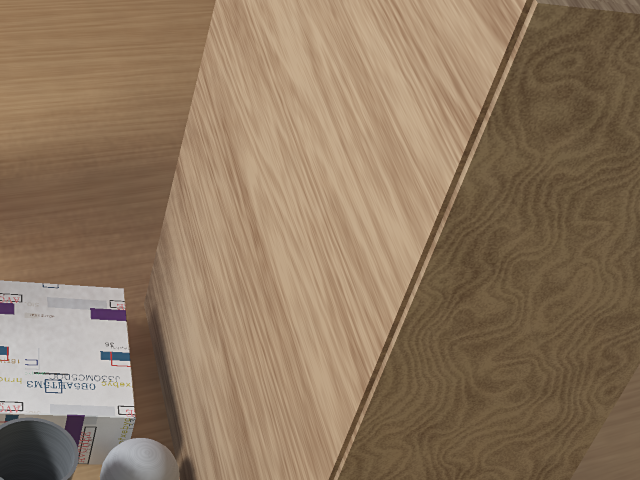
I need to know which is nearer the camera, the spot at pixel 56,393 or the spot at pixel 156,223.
The spot at pixel 56,393

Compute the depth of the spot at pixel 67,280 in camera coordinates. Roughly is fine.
1.27 meters

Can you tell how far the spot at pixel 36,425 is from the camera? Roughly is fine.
0.99 meters

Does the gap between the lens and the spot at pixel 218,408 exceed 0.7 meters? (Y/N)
Y

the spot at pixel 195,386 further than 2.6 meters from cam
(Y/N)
N

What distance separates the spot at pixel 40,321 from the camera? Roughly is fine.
1.13 meters

